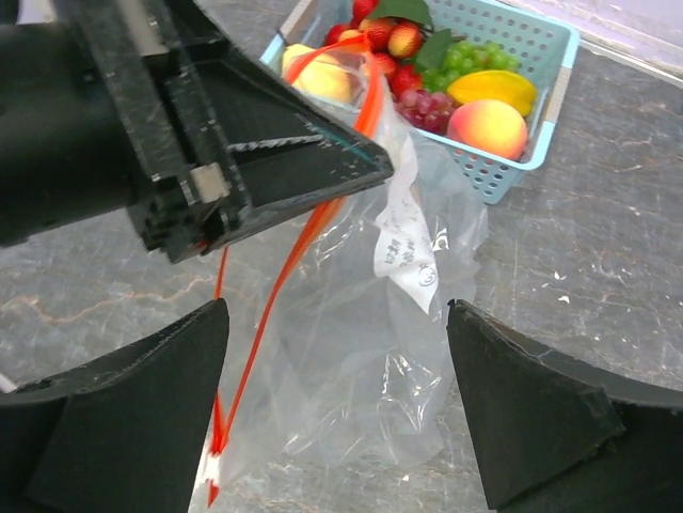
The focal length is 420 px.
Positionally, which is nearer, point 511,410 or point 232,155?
point 511,410

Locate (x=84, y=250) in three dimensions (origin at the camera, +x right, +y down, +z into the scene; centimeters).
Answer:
(-26.7, -0.8, 43.0)

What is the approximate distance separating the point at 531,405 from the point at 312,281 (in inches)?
13.23

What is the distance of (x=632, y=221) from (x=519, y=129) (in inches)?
6.84

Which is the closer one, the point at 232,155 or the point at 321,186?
the point at 232,155

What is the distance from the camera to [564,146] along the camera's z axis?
488mm

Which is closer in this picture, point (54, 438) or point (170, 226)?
point (54, 438)

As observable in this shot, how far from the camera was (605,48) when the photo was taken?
55.0 cm

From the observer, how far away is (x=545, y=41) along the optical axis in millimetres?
467

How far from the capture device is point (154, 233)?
13.7cm

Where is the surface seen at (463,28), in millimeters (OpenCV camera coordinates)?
(147, -274, 494)

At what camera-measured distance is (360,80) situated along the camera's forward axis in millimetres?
448

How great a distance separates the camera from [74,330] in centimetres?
39.8

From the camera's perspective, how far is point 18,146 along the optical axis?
0.336ft

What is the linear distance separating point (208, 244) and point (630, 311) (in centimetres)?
43.3

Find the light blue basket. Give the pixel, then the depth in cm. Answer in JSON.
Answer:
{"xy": [555, 102], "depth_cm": 40.5}

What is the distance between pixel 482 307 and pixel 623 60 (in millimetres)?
408

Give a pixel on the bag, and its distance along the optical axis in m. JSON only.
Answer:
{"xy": [363, 354], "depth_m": 0.390}

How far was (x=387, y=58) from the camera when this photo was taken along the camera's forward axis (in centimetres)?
45.6
